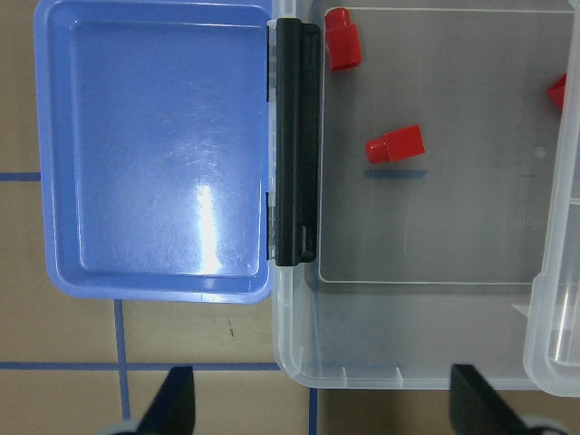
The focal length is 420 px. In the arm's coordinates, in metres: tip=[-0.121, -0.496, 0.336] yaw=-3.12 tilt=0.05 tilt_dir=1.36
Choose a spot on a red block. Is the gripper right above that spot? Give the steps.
Red block: pixel (401, 144)
Spot straight below the gripper: (310, 260)
Error right in the image ~ 0.099 m
Error up in the image ~ 0.089 m
Image right, in the arm's axes = (cos(yaw), sin(yaw)) = (cos(-3.12), sin(-3.12)) = (-1.000, -0.022)
Image up, in the arm's axes = (-sin(yaw), cos(yaw)) = (0.022, -1.000)
Move = error right * image right + error up * image up = 0.099 * (-1.000, -0.022) + 0.089 * (0.022, -1.000) = (-0.097, -0.091) m
Goal = tip + move = (-0.121, -0.496) + (-0.097, -0.091) = (-0.218, -0.587) m
Distance to move = sqrt((-0.097)**2 + (-0.091)**2) = 0.133 m
Lined up (within 0.02 m)? 0.133 >= 0.02, so no
